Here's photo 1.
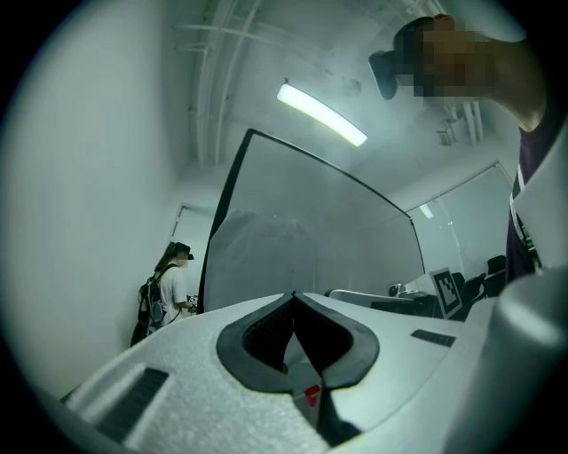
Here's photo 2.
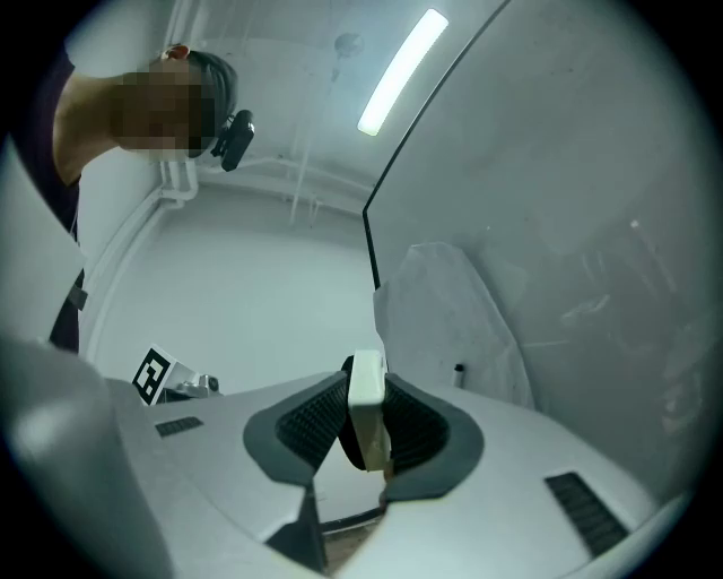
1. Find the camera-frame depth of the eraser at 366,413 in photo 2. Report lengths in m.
0.09m or so.
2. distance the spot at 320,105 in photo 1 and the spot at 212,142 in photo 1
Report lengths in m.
Somewhere around 1.95m.
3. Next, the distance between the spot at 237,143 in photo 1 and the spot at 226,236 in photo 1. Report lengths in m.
2.68m
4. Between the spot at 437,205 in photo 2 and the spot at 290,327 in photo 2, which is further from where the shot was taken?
The spot at 290,327 in photo 2, by depth.
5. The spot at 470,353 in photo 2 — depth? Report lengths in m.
It's 0.16m away.
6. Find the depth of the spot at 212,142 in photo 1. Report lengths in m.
2.01m.
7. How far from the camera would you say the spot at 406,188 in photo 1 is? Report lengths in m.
The camera is 1.86m from the spot at 406,188 in photo 1.
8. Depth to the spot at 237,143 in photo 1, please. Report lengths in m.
I'd estimate 2.20m.
